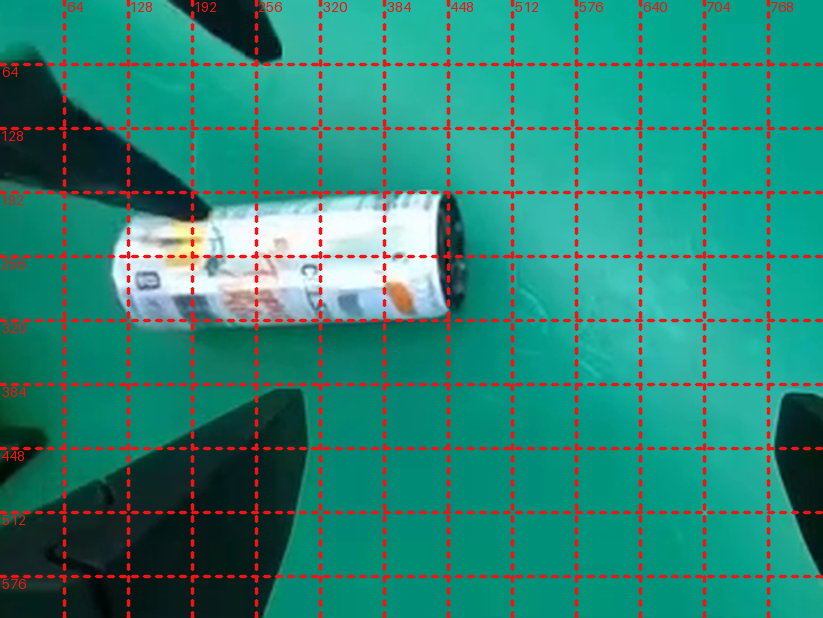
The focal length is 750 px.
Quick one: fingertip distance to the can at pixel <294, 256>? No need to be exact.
9 inches
